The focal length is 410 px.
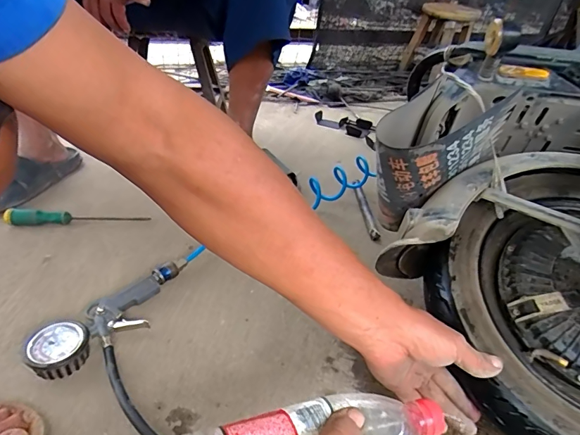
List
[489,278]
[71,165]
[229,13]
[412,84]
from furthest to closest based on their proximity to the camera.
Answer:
1. [71,165]
2. [229,13]
3. [412,84]
4. [489,278]

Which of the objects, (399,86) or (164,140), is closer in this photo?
(164,140)

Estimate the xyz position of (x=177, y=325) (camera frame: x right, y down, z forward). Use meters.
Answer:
(-0.160, 0.153, 0.576)

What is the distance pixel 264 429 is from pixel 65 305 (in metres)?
0.430

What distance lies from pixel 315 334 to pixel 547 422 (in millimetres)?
288

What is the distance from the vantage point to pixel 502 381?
14.71 inches

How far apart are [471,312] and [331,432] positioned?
208 millimetres

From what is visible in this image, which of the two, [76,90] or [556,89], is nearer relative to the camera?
[76,90]

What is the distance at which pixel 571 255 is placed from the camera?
0.436 m

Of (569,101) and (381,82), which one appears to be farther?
(381,82)

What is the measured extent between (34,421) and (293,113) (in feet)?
3.621

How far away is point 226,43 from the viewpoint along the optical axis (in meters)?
0.811

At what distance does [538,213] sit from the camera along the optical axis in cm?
42.9

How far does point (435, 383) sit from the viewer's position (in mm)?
402

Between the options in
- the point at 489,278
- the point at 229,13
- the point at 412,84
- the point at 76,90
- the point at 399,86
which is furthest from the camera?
the point at 399,86

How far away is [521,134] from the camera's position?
58.9 centimetres

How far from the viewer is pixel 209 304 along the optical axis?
1.989 ft

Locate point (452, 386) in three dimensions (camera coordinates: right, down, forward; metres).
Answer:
(0.162, 0.169, 0.407)

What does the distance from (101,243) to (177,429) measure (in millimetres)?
373

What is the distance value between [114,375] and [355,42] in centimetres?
177.4

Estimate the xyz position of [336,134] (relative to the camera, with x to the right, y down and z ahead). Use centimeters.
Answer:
(13.8, -24.5, 120.7)

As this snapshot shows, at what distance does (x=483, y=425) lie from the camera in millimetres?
480

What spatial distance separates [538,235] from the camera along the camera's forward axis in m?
0.457
